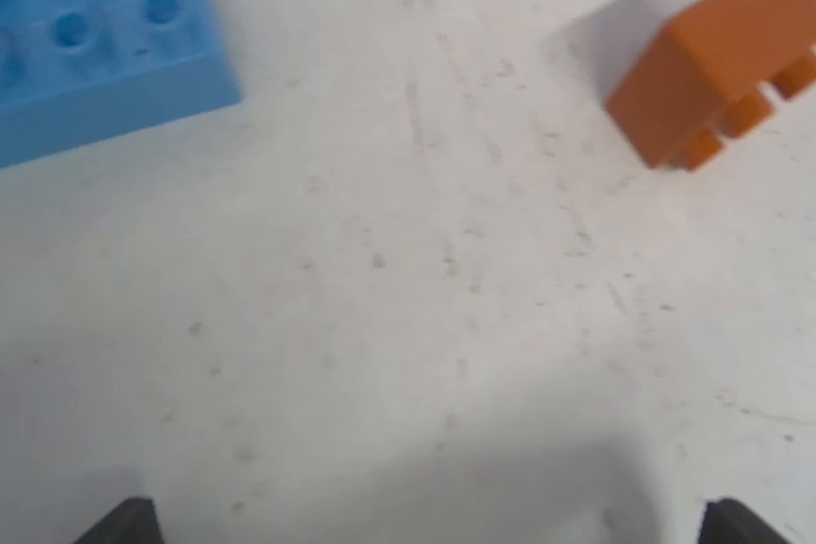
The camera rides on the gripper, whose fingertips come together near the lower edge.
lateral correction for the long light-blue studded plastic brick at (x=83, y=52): Left
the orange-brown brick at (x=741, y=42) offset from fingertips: Right: 0.058 m, up: 0.069 m, forward: 0.045 m
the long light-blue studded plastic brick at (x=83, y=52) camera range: 0.099 m
